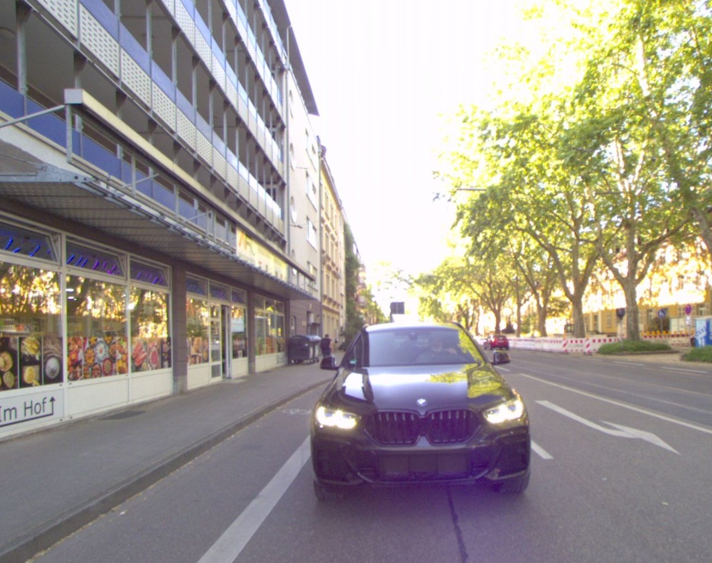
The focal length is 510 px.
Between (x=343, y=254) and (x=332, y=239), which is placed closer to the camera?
(x=332, y=239)

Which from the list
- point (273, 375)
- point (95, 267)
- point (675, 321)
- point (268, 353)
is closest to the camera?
point (95, 267)

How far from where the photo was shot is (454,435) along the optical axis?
405 cm

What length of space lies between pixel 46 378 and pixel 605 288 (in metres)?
66.5

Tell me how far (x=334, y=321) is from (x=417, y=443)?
40.7 m

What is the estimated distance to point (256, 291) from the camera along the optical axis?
1934 centimetres

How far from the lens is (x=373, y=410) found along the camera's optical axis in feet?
13.7

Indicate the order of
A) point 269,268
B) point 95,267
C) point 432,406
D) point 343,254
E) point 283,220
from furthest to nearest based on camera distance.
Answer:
point 343,254 > point 283,220 > point 269,268 > point 95,267 > point 432,406

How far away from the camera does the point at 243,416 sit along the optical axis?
10171mm

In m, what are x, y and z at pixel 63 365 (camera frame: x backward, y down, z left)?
(-8.44, 1.35, 4.44)

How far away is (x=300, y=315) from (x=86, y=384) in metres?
19.6

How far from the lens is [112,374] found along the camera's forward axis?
9.80m

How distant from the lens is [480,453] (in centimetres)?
384

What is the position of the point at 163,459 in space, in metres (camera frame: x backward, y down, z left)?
(-6.72, 2.32, 2.42)

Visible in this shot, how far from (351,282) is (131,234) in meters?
50.4

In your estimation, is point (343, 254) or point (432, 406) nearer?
point (432, 406)

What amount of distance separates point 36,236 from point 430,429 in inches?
266

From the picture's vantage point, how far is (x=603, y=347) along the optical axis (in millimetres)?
33591

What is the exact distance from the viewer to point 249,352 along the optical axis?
1859 cm

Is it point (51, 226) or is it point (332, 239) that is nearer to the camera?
point (51, 226)

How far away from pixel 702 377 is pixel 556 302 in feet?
199

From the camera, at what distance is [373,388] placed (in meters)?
5.00

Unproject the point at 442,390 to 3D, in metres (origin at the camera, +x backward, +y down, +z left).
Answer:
(-4.67, 1.02, -0.84)
